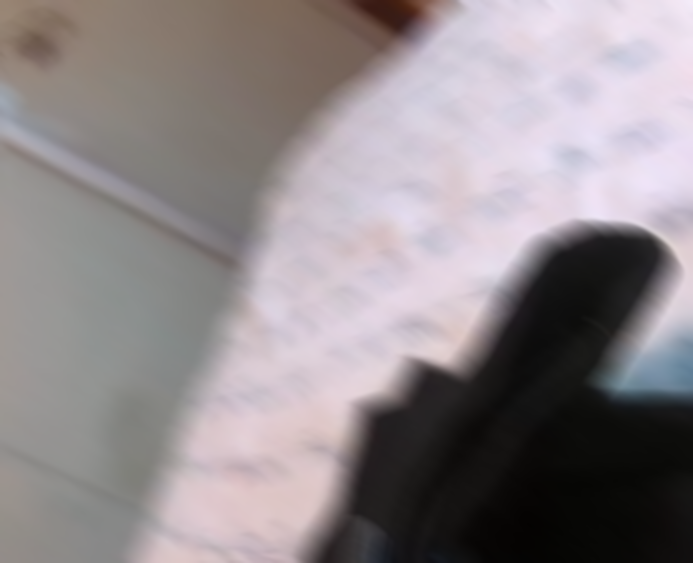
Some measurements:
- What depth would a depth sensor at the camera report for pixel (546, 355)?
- about 0.123 m
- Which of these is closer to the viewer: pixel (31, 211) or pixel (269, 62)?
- pixel (31, 211)
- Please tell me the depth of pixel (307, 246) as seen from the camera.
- about 0.703 m
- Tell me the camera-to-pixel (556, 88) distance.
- about 0.413 m
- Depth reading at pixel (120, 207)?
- about 1.190 m
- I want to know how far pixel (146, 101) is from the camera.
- about 1.307 m
